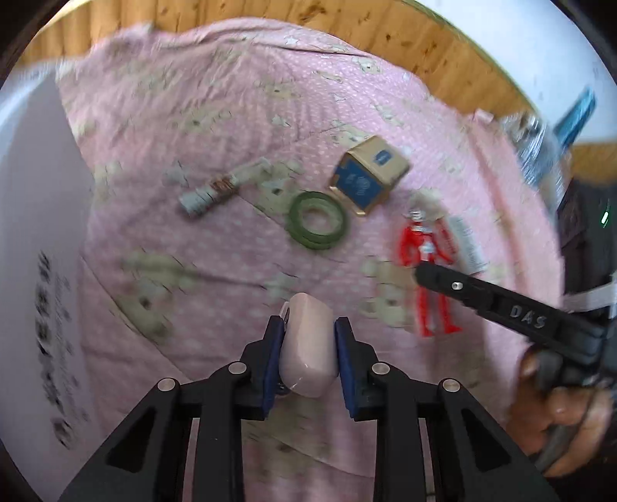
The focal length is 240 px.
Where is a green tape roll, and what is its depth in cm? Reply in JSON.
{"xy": [309, 201], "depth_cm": 18.8}
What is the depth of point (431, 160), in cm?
28.9
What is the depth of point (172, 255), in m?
0.142
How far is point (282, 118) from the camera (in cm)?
23.2
